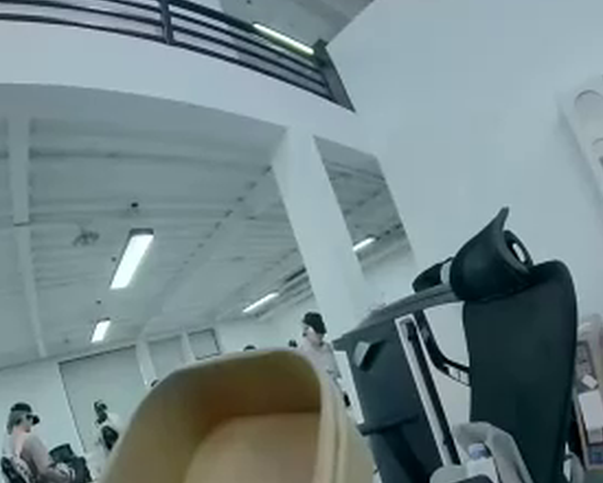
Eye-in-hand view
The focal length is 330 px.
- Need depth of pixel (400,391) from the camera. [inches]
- ~40.2 in
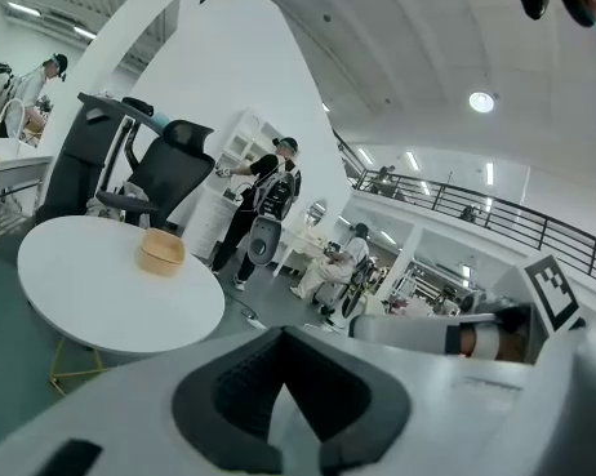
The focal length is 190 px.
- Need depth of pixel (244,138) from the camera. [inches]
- ~88.1 in
